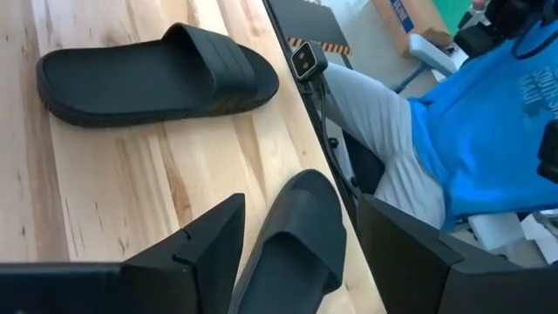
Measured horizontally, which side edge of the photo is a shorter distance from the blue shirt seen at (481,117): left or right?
right

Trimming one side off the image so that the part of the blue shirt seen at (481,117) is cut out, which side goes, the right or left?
right

